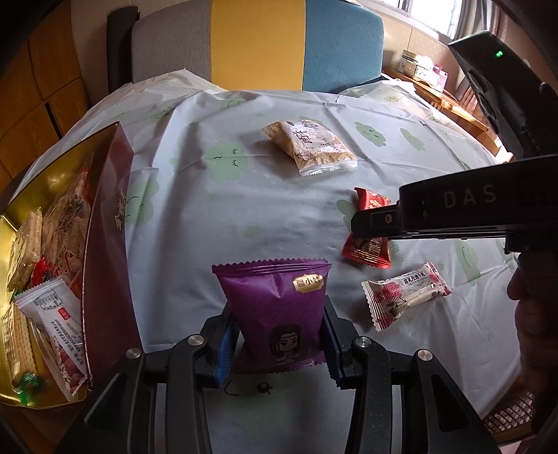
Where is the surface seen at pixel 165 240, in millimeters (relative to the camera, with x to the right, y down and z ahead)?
(-85, -3, 149)

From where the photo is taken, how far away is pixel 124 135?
6.99 inches

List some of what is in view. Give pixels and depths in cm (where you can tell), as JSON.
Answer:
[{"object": "purple snack packet", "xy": [276, 307], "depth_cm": 8.5}, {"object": "gold-lined box", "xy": [107, 256], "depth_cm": 10.1}, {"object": "wooden sideboard", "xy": [439, 94]}]

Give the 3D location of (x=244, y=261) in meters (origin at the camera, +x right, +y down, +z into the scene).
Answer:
(-0.022, 0.012, 0.141)

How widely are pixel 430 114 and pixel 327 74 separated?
18.22 inches

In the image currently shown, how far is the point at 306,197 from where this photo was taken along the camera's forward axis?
0.178 m

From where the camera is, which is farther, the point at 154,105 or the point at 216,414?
the point at 154,105

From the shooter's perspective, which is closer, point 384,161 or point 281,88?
point 384,161

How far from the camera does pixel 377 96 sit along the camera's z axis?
25.44 inches

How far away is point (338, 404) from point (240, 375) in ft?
0.194

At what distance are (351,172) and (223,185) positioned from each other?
0.130 m

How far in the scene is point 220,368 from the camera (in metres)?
0.067

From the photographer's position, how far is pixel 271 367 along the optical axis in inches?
3.62

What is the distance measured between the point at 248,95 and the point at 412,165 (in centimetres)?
27.7

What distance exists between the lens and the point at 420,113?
1.645 ft

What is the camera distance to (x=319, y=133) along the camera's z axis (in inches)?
8.15

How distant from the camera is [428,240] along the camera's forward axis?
0.545 ft

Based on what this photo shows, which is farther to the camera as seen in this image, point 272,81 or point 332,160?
point 272,81
